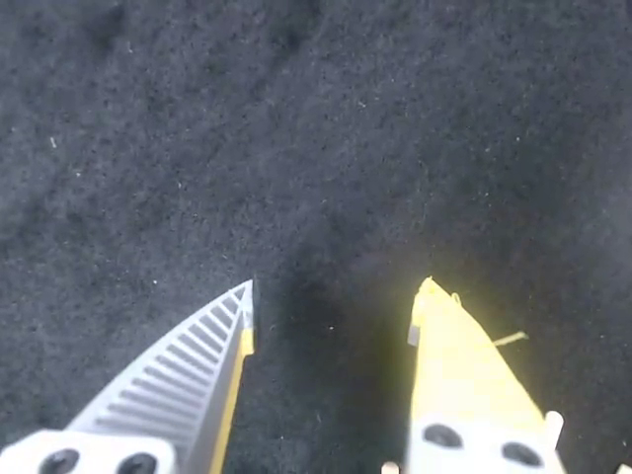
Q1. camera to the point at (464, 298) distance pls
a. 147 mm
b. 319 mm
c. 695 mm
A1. a

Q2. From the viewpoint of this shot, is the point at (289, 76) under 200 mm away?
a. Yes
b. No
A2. a

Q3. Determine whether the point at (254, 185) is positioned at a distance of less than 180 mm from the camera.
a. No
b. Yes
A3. b

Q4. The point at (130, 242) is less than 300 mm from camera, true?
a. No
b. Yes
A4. b

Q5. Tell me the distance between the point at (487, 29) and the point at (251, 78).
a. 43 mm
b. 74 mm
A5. b

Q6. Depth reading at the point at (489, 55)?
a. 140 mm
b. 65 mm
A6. a

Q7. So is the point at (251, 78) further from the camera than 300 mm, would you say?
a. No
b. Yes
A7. a

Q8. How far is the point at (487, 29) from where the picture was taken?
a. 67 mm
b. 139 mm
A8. b

